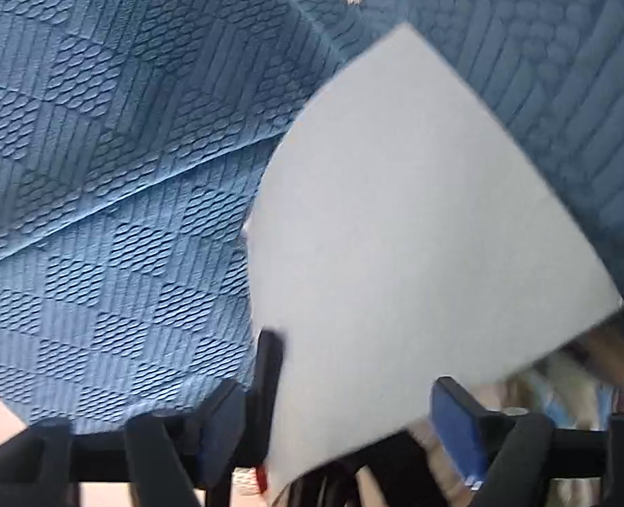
[request] Camera distance of point (88,126)? I need it in centimeters.
[reply] about 38.9 cm
[request] Given point (161,477) and point (107,253), return the one farther from the camera.
[reply] point (107,253)
[request] How far into the scene is point (203,172), counting from the camera? I need it in centimeters.
[reply] about 46.0 cm
[request] As seen in the photo, which lies farther from the camera: point (527,489) or point (188,351)?
[reply] point (188,351)
[request] Let me know the depth of point (569,53). I need it in centimeters.
[reply] about 16.1 cm
